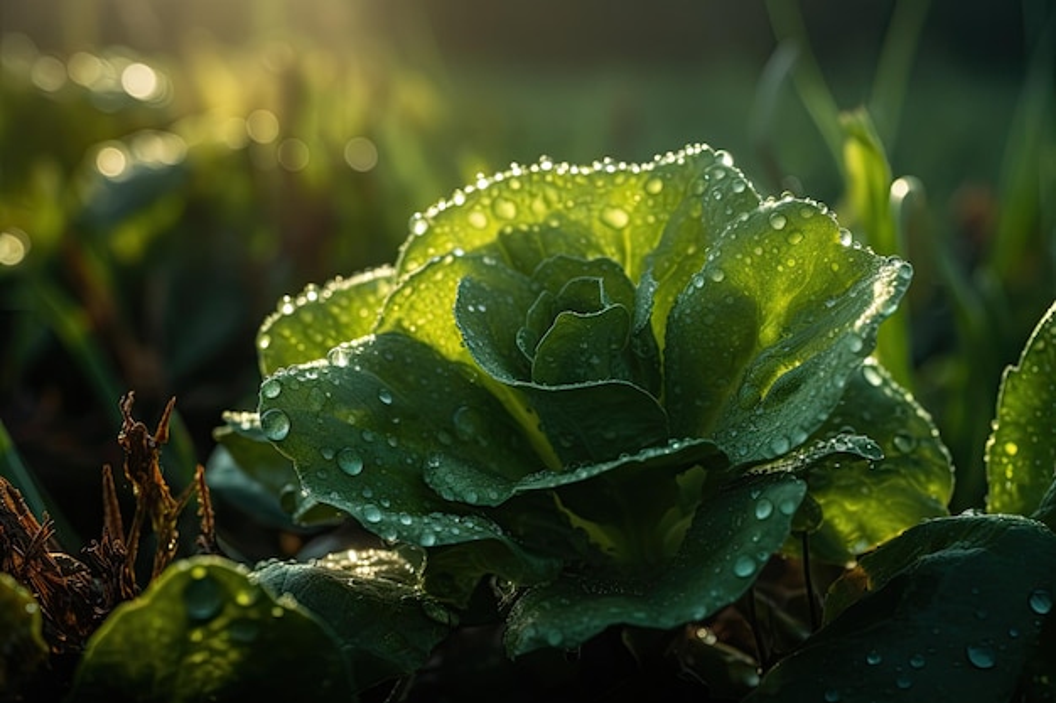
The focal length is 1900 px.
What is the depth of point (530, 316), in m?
0.34
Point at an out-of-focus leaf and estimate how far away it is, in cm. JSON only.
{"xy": [1024, 427], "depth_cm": 35.9}
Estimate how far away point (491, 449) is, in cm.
34.3
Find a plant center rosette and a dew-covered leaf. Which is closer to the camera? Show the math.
Plant center rosette: at (608, 395), depth ≈ 32.1 cm
Dew-covered leaf: at (562, 213), depth ≈ 36.4 cm
Comparison: 32.1 < 36.4
Closer: plant center rosette
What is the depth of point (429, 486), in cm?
32.7
